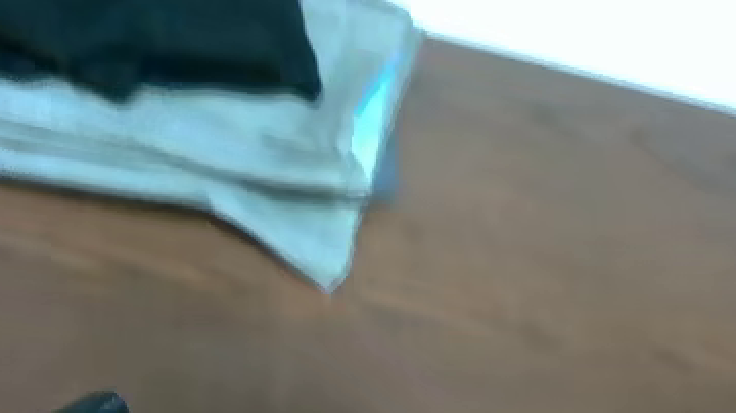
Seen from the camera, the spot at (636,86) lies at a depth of 63 cm.
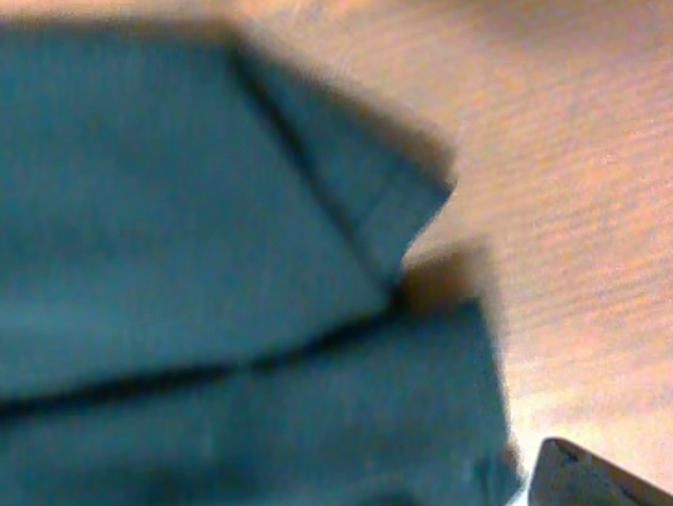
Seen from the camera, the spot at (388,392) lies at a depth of 23 cm.
